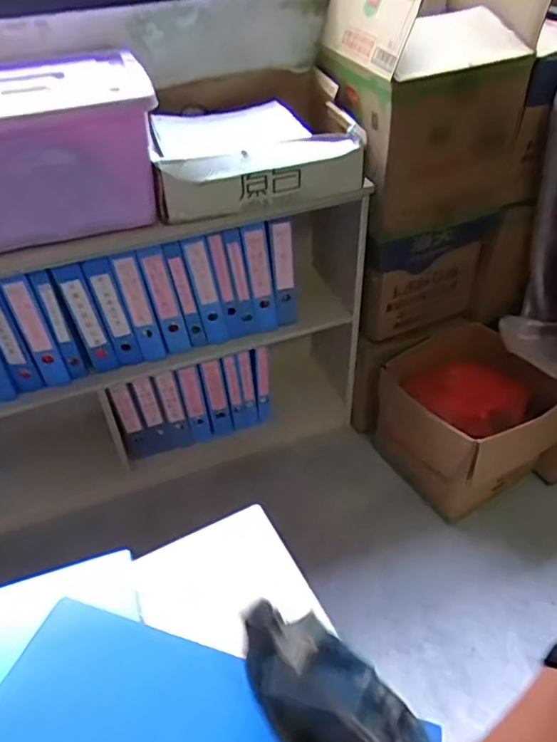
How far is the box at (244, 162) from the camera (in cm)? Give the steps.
Edges: (153, 170), (365, 147)
Actual span ≈ 45.4 cm
Span in pixels = √((365 - 153)² + (170 - 147)²) = 213 px
Focal length ≈ 570 px
Distance = focal length · actual span / span in pixels = 570 · 45.4 / 213 = 121.5 cm
